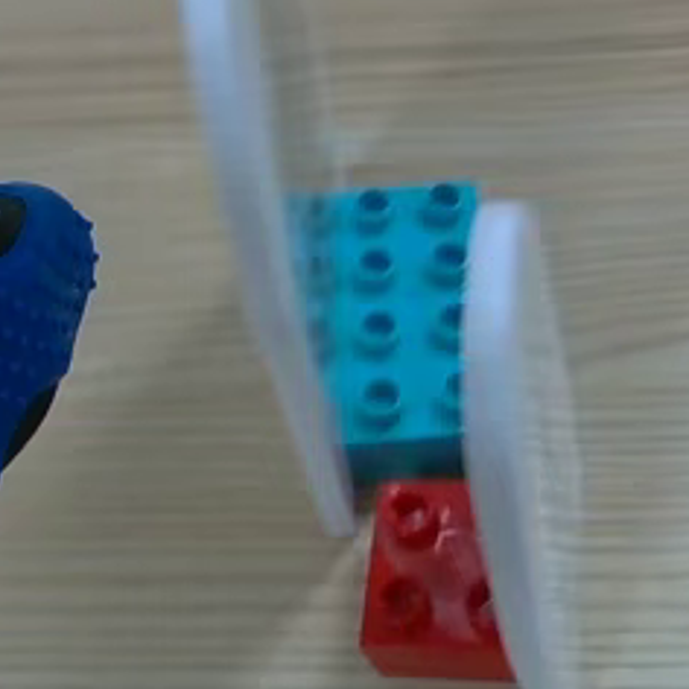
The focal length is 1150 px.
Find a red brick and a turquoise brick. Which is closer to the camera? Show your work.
Red brick: at (436, 591), depth ≈ 20.8 cm
Turquoise brick: at (392, 313), depth ≈ 24.4 cm
Depths: 20.8 < 24.4
Answer: red brick
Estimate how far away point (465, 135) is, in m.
0.302
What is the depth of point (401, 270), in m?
0.254
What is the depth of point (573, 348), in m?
0.259
